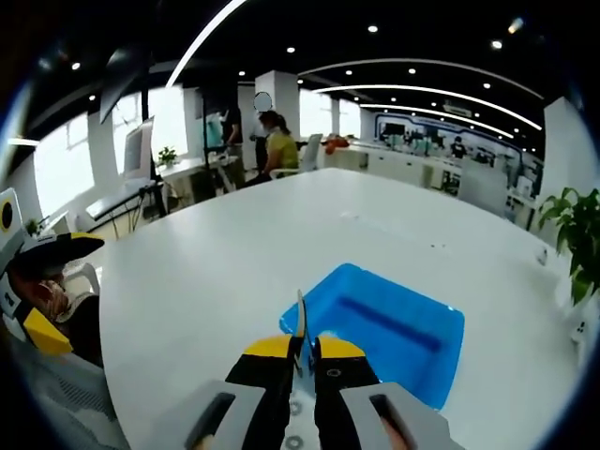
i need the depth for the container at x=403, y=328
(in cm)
Roughly 20.0 cm.
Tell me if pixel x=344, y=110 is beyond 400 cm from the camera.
Yes.
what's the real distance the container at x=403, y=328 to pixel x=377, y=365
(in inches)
Roughly 2.3 in.
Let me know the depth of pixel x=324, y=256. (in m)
Roughly 0.350 m.
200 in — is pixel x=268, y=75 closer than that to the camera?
Yes.
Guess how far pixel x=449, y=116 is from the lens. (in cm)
Roughly 358.4 cm.
